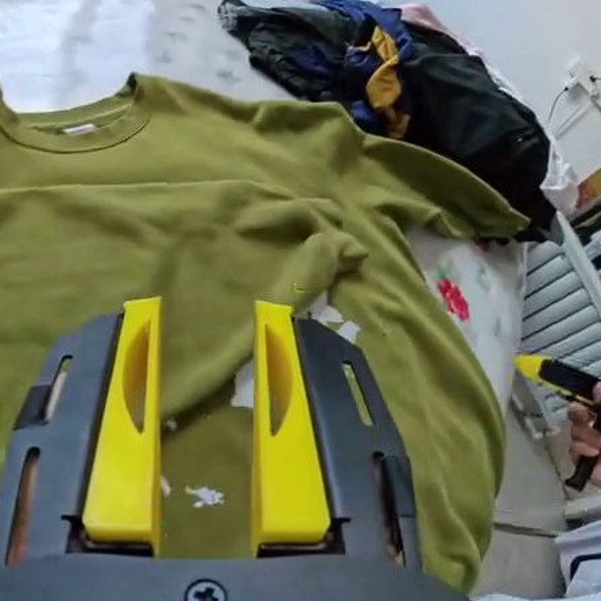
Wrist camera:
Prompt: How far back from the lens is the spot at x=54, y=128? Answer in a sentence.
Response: The depth is 38.0 cm.

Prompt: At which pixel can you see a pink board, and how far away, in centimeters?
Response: I don't see the pink board anywhere in the frame.

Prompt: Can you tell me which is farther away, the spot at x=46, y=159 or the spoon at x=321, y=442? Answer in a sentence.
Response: I'd need a view that shows the spoon, and this one doesn't.

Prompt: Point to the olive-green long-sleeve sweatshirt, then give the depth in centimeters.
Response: x=7, y=278, 26.2 cm

